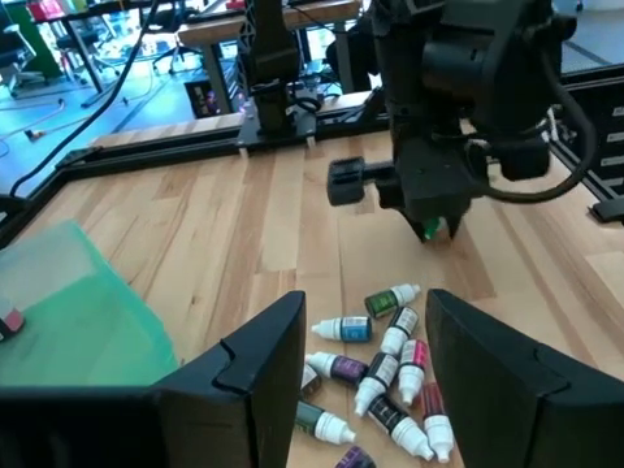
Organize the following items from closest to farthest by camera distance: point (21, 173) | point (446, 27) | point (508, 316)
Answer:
1. point (446, 27)
2. point (508, 316)
3. point (21, 173)

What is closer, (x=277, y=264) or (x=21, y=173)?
(x=277, y=264)

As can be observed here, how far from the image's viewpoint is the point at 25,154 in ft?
11.016

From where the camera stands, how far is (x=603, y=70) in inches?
24.57

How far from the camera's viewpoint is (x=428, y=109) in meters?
0.312

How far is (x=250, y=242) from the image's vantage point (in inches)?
18.89

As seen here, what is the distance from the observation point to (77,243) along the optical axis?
18.04 inches

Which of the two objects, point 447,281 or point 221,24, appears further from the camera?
point 221,24

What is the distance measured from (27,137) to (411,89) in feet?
13.903

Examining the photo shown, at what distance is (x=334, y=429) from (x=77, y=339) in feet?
0.891

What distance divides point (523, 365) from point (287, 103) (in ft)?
2.050

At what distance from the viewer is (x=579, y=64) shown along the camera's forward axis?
9.156ft

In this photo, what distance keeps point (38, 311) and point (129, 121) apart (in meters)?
3.300

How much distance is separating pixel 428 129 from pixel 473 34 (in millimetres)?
89

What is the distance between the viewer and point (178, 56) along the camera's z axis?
4435mm

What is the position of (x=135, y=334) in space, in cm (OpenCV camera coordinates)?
(-16.2, 9.3, 39.3)

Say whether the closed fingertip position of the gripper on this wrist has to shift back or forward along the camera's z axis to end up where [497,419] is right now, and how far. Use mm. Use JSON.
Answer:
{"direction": "back", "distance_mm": 41}

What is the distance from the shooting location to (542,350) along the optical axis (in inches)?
2.73

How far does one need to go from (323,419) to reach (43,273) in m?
0.358

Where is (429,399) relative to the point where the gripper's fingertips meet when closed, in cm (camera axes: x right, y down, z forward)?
(6.3, 8.9, 16.3)

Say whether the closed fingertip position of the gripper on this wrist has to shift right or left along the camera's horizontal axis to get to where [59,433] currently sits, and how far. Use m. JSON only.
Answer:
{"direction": "left", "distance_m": 0.036}

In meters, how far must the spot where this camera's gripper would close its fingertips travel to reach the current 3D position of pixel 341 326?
0.233

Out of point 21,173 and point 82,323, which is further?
point 21,173

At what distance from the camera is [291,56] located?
0.590m

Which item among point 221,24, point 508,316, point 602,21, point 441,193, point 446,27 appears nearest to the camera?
point 446,27

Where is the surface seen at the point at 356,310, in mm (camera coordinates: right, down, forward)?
(40, 67, 368)

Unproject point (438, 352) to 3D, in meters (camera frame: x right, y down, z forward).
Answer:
(0.029, 0.027, 0.093)
